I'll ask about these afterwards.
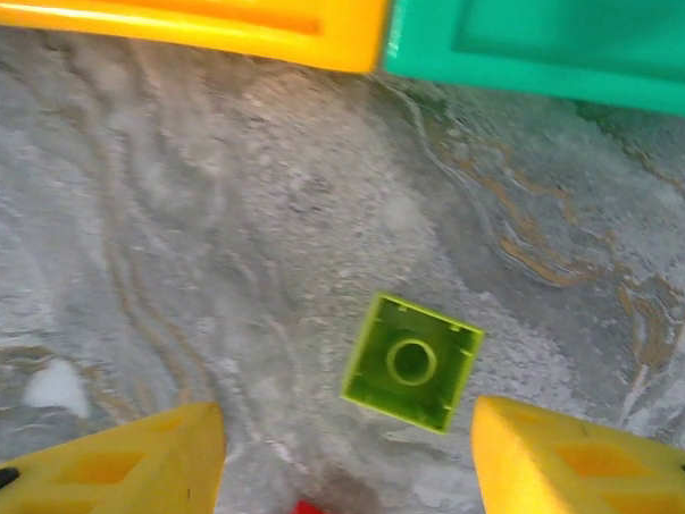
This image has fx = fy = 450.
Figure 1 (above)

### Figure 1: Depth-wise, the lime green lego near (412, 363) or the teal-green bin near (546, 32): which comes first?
the teal-green bin

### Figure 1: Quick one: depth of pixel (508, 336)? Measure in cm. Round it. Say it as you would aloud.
fifteen centimetres

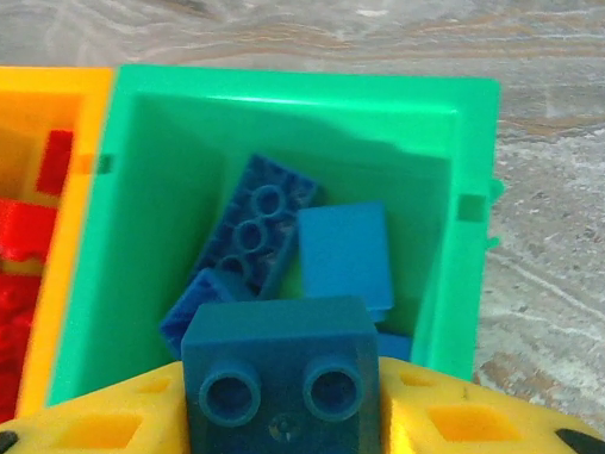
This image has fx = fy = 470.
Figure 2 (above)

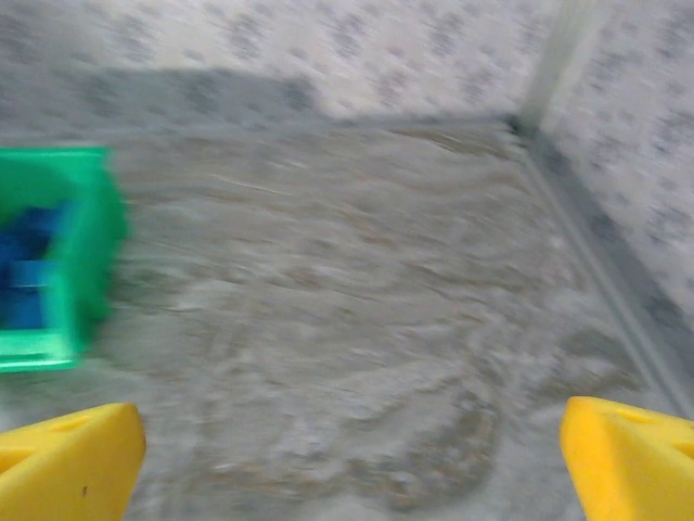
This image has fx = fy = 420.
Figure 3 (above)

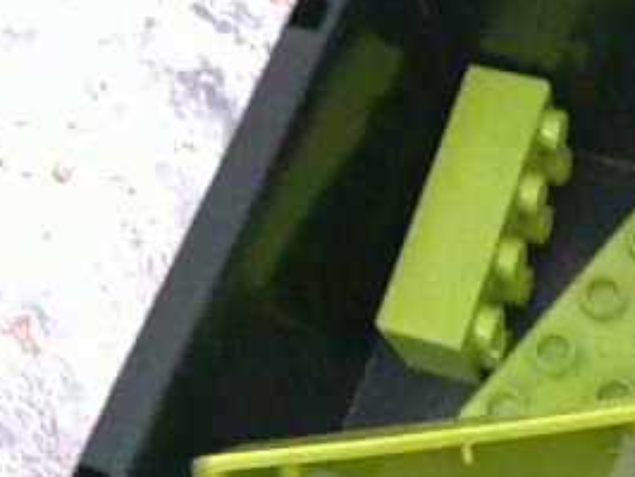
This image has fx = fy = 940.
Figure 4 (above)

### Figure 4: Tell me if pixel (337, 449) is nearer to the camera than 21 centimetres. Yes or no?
yes

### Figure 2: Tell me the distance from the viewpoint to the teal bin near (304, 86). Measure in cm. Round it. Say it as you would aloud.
thirteen centimetres

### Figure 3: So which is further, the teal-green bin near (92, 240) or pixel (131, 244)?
pixel (131, 244)

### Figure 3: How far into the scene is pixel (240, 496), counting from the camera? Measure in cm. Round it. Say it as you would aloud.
twenty-seven centimetres

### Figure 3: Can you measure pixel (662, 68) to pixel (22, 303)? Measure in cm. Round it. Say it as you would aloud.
fifty-nine centimetres

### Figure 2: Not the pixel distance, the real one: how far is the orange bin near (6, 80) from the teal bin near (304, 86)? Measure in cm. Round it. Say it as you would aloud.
twelve centimetres

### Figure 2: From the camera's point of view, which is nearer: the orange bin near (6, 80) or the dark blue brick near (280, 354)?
the dark blue brick

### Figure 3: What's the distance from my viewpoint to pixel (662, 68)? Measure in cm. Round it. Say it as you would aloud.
thirty-nine centimetres

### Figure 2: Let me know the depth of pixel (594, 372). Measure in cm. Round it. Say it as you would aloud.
eighteen centimetres

